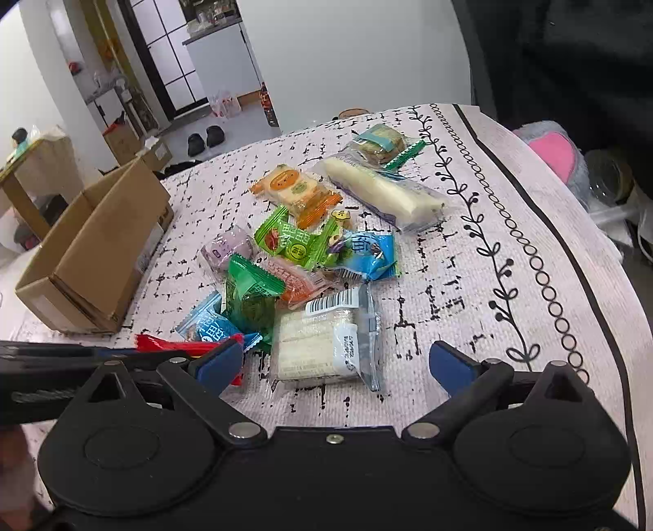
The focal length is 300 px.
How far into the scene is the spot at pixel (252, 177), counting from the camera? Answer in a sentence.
The estimated depth of the spot at pixel (252, 177) from the camera is 14.1 inches.
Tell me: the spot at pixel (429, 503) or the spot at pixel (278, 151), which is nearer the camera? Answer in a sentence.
In this photo, of the spot at pixel (429, 503) and the spot at pixel (278, 151), the one closer to the camera is the spot at pixel (429, 503).
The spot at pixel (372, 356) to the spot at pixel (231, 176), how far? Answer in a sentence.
Taking depth into account, the spot at pixel (372, 356) and the spot at pixel (231, 176) are 12.4 inches apart.
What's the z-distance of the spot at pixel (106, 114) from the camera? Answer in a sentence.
Looking through the camera, the spot at pixel (106, 114) is about 74.7 inches away.
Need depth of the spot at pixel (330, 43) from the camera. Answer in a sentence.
Looking through the camera, the spot at pixel (330, 43) is about 40.0 inches away.
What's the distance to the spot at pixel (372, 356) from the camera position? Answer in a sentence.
The distance from the camera to the spot at pixel (372, 356) is 6.6 inches.
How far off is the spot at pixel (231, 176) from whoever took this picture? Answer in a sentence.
In camera coordinates, the spot at pixel (231, 176) has a depth of 14.9 inches.
